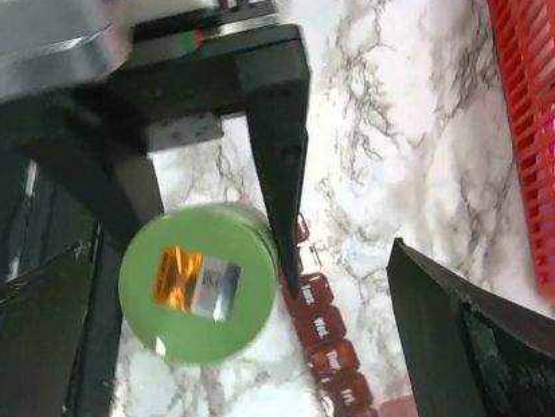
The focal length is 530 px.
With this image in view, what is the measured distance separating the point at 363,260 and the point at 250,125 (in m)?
0.322

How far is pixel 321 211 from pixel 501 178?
0.174 m

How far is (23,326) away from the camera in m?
0.106

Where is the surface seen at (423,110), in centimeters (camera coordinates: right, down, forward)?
(14.0, -9.4, 50.8)

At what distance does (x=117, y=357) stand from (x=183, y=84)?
33.9 cm

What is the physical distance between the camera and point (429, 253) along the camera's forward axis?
0.480 meters

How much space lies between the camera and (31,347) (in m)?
0.110

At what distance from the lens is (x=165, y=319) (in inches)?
6.48

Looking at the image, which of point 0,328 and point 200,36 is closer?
point 0,328

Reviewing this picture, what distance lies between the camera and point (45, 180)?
470 mm

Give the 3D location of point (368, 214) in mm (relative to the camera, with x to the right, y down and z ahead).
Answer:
(83, 5, 484)

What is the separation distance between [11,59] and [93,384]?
0.393 meters

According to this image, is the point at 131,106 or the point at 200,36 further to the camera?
the point at 131,106

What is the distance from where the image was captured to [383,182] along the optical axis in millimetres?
491

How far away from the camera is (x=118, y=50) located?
11.2cm

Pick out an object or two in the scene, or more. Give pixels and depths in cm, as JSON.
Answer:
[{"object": "bottle", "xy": [198, 284], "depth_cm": 16.4}, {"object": "dark red-brown pill-organizer strip", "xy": [329, 340], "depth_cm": 43.6}]

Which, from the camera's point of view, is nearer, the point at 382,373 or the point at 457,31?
the point at 382,373

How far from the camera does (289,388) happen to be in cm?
44.9
